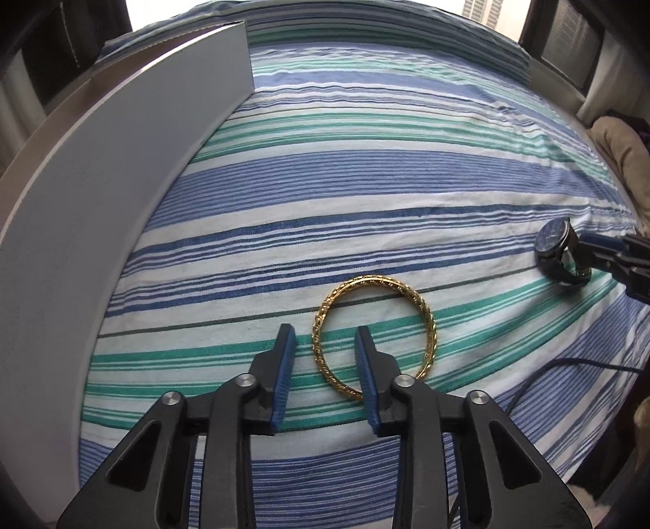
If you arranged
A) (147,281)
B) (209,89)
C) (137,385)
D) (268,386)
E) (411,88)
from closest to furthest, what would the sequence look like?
(268,386) → (137,385) → (147,281) → (209,89) → (411,88)

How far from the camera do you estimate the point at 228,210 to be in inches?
6.31

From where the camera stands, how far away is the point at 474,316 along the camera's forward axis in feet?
0.428

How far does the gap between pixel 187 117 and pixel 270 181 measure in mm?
97

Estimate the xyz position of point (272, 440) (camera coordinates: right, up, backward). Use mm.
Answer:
(-25, -85, -102)

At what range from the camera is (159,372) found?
0.112 meters

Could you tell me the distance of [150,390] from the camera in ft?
0.351

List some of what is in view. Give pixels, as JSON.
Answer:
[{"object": "bangle", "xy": [374, 334]}]

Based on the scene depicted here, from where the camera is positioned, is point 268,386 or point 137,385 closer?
point 268,386

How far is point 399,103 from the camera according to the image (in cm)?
23.4

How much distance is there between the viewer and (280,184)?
0.560 feet

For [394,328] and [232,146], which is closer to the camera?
[394,328]

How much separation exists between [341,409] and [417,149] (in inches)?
8.22

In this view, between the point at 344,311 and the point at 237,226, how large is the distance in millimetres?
87

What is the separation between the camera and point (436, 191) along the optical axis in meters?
0.173

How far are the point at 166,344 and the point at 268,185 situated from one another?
0.413ft

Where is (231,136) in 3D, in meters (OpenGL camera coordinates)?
(-0.085, 0.123, -0.199)

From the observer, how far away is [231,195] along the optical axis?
16.7cm
